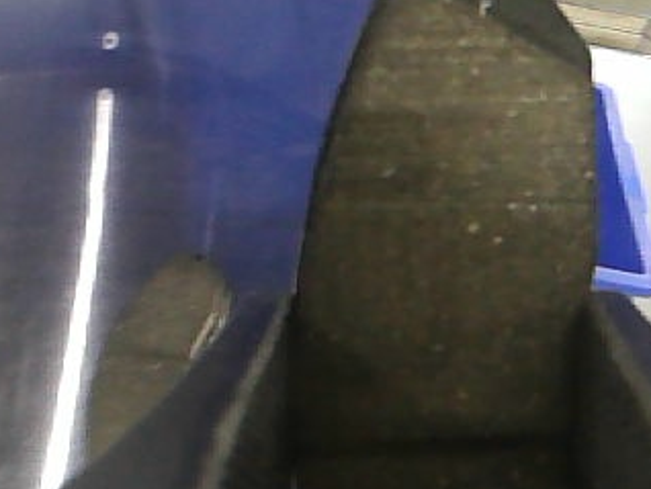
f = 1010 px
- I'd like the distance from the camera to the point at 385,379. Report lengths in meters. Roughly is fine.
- 0.12m
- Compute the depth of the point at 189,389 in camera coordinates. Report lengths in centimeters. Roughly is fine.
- 10cm
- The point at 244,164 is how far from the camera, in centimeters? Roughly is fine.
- 48cm
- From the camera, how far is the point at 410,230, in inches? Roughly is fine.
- 4in
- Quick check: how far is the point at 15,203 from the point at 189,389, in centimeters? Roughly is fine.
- 38cm
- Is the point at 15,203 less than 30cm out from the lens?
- no
